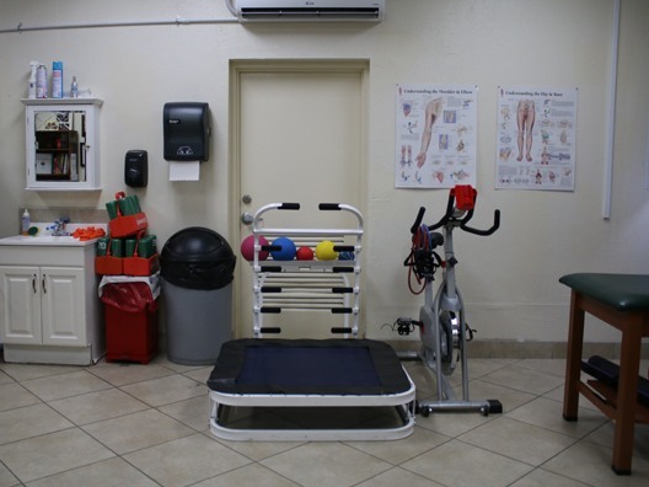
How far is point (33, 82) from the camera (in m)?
4.344
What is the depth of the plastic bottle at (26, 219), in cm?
444.5
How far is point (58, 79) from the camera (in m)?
4.328
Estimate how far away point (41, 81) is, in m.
4.332
